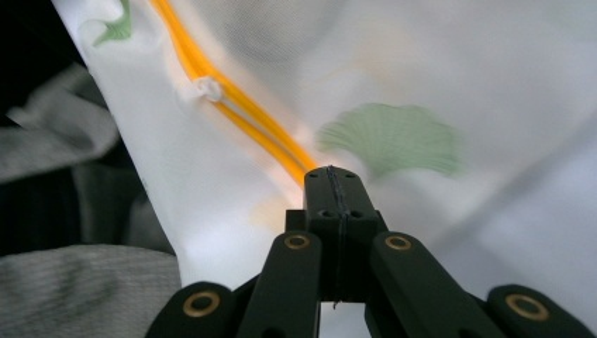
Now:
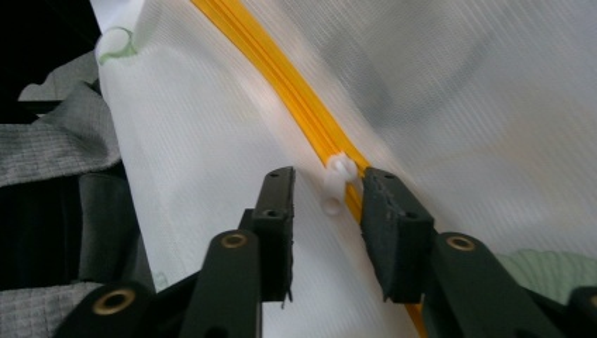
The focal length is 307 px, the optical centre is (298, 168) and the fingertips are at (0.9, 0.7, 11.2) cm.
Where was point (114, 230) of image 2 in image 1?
[109, 204]
